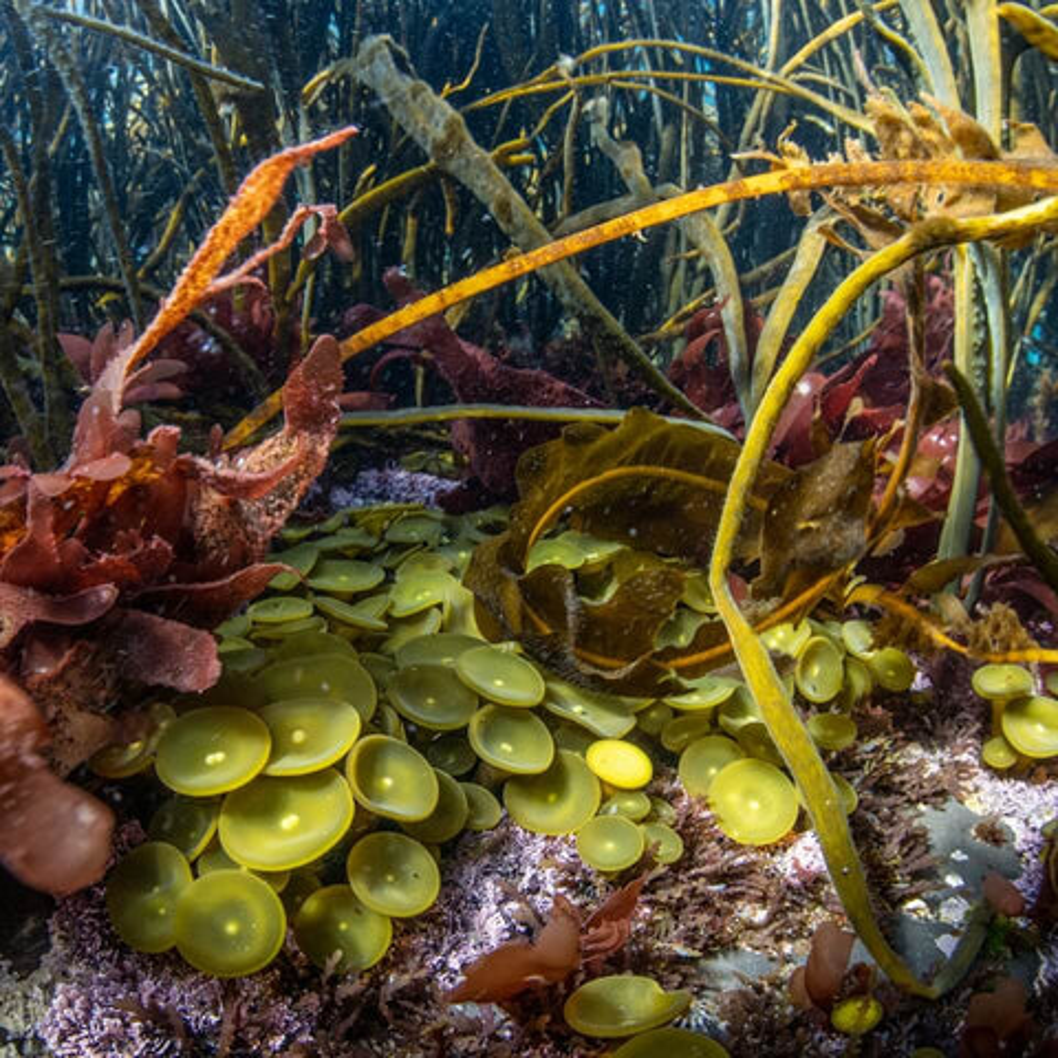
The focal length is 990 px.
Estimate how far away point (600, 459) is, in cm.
34.6
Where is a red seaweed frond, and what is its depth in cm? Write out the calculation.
Pixel: (219, 252)
Opposite edges: (106, 391), (349, 126)
Apparent span = √((349 - 106)² + (391 - 126)²) = 360 px
Physical span ≈ 9.0 cm
Distance = focal length × physical span / apparent span = 990 × 9.0 / 360 = 24.8 cm
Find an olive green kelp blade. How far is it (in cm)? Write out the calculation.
Pixel: (620, 508)
Opposite edges: (525, 646), (706, 430)
Apparent span = √((706 - 525)² + (646 - 430)²) = 282 px
Physical span ≈ 9.7 cm
Distance = focal length × physical span / apparent span = 990 × 9.7 / 282 = 34.1 cm
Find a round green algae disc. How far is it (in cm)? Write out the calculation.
Pixel: (285, 818)
Opposite edges: (221, 840), (351, 799)
Apparent span = √((351 - 221)² + (840 - 799)²) = 136 px
Physical span ≈ 3.4 cm
Distance = focal length × physical span / apparent span = 990 × 3.4 / 136 = 24.8 cm
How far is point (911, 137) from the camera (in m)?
0.265
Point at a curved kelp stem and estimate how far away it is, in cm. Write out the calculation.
Pixel: (497, 413)
Opposite edges: (342, 417), (730, 435)
Apparent span = √((730 - 342)² + (435 - 417)²) = 388 px
Physical span ≈ 14.7 cm
Distance = focal length × physical span / apparent span = 990 × 14.7 / 388 = 37.5 cm
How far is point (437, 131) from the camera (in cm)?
36.8
